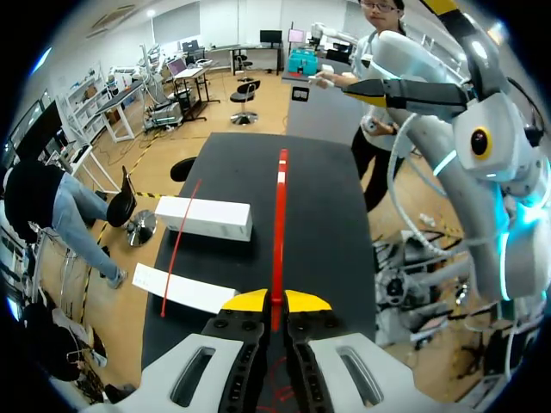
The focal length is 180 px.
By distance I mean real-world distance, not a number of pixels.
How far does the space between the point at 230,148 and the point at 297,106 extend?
3.770 ft

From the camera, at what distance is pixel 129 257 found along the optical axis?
118.5 centimetres

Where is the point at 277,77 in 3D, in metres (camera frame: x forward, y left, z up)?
(3.362, 0.039, 3.131)

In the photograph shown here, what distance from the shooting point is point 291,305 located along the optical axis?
83mm

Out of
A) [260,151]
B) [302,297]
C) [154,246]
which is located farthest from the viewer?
[154,246]

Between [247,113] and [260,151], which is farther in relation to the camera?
[247,113]

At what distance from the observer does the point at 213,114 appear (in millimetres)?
2353

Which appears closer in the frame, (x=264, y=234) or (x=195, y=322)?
(x=195, y=322)

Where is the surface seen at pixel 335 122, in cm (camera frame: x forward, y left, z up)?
(161.4, -56.1, 90.4)

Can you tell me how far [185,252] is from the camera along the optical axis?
1.632ft

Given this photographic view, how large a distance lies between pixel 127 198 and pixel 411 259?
200.3cm

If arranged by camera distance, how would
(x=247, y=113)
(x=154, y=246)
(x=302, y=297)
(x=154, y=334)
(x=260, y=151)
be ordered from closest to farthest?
(x=302, y=297)
(x=154, y=334)
(x=260, y=151)
(x=154, y=246)
(x=247, y=113)

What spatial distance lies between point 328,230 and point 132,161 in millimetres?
2579

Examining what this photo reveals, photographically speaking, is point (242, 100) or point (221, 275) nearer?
point (221, 275)

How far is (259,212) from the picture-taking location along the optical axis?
588mm

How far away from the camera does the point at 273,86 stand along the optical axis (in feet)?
9.82

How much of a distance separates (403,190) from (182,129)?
3.00 meters

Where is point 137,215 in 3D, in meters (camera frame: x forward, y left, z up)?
(1.358, 1.356, -0.028)

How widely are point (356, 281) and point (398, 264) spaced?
30.84 inches

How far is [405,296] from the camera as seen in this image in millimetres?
895

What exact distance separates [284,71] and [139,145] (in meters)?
2.22

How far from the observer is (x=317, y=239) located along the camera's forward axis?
55.1 centimetres

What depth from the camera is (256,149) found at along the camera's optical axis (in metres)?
0.75
